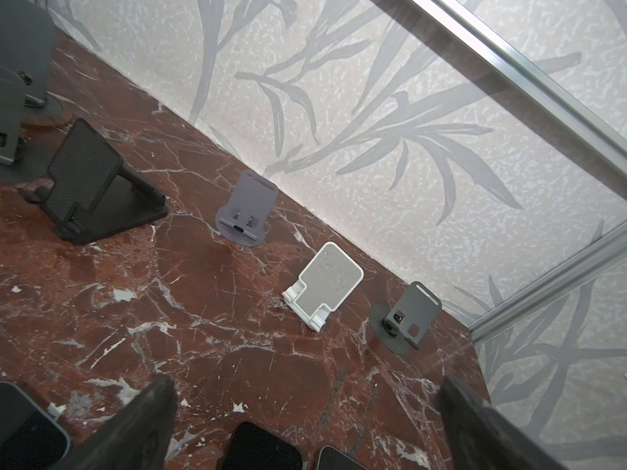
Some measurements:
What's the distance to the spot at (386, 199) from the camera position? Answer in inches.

It's roughly 22.8 inches from the lens.

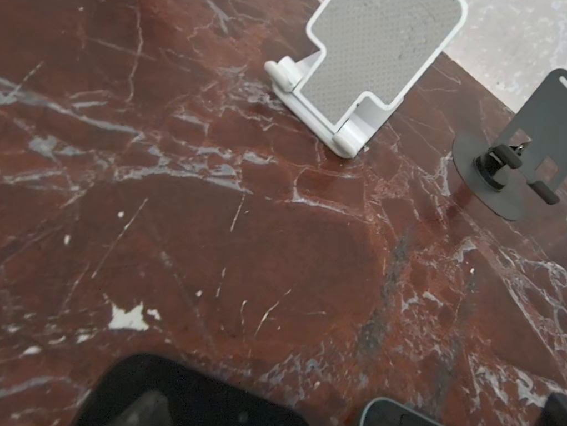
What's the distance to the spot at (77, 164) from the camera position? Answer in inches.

It's roughly 6.2 inches from the lens.

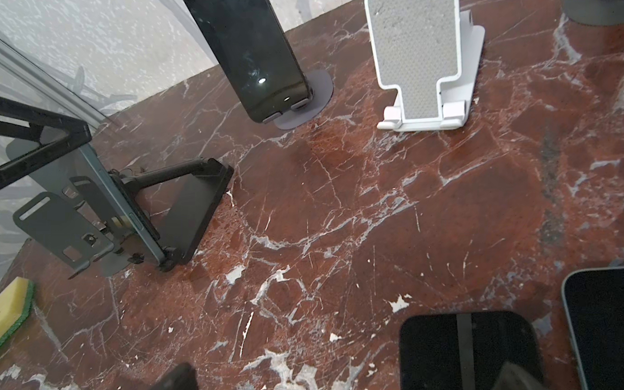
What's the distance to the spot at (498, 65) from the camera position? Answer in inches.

It's roughly 9.6 inches from the lens.

